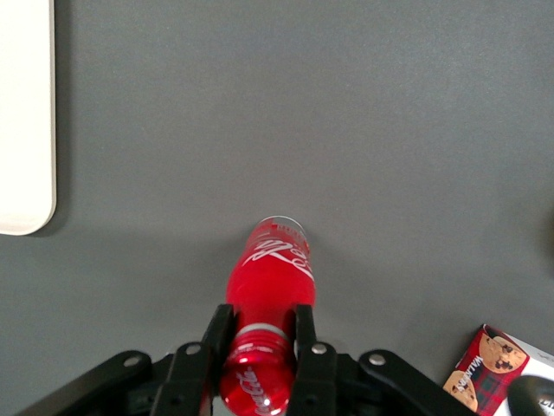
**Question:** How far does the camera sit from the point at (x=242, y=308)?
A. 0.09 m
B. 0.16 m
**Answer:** B.

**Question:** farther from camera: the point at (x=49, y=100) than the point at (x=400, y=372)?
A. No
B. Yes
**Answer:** B.

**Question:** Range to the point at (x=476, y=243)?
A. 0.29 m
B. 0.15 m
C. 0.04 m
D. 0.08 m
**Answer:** A.

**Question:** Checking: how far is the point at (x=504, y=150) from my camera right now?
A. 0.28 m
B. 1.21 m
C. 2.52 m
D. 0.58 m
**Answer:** A.

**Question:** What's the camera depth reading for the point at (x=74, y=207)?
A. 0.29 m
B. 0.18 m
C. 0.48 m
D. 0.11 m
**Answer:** A.

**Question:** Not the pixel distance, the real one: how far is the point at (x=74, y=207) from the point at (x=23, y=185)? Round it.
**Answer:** 0.05 m.

